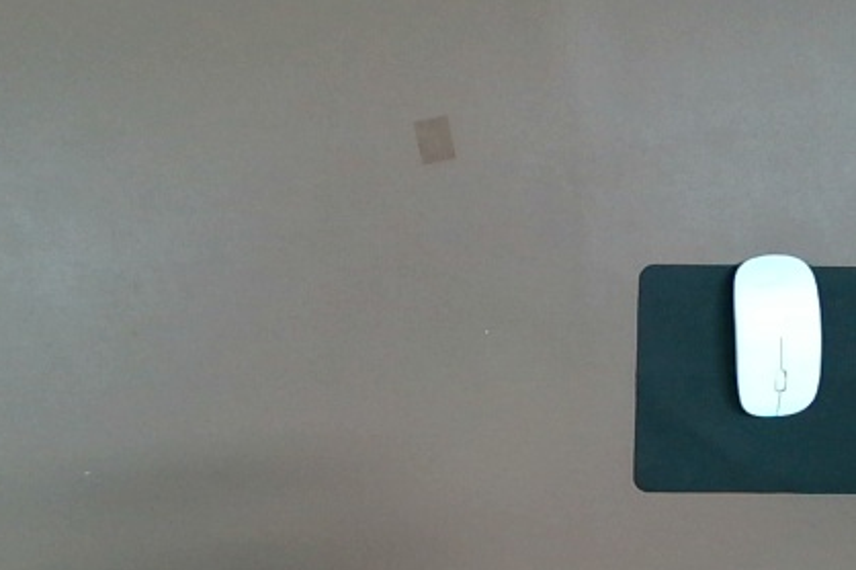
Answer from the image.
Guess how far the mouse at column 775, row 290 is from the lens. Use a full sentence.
The camera is separated from the mouse at column 775, row 290 by 54.0 centimetres.
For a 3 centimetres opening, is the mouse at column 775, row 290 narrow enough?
No.
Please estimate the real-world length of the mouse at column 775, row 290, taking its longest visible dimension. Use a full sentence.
The physical length of the mouse at column 775, row 290 comes to roughly 11.0 centimetres.
